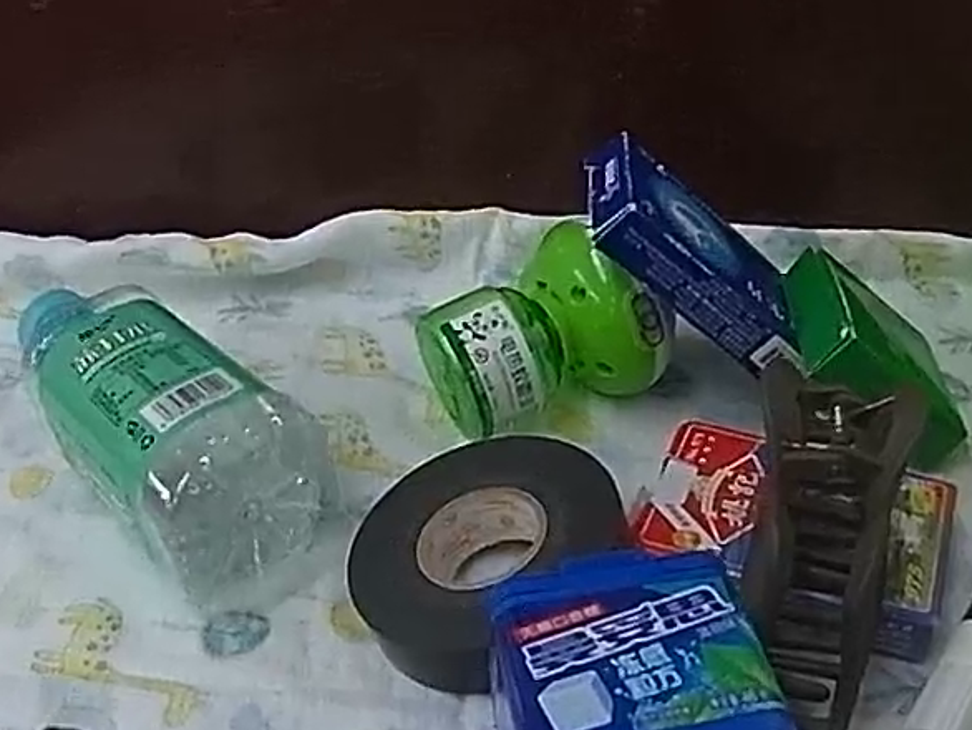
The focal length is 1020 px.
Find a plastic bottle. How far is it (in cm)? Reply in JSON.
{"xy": [218, 467], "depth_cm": 24.5}
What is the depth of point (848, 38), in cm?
34.8
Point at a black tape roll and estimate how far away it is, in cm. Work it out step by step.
Location: (521, 490)
Edges: (383, 648), (572, 445)
Size in the image = √((572 − 383)² + (648 − 445)²) = 277 px
Actual size ≈ 7.6 cm
Depth = focal length × actual size / size in the image = 1020 × 7.6 / 277 = 28.0 cm
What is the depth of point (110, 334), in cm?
28.2
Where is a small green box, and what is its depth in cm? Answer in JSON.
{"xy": [853, 340], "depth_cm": 28.5}
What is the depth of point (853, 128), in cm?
37.0
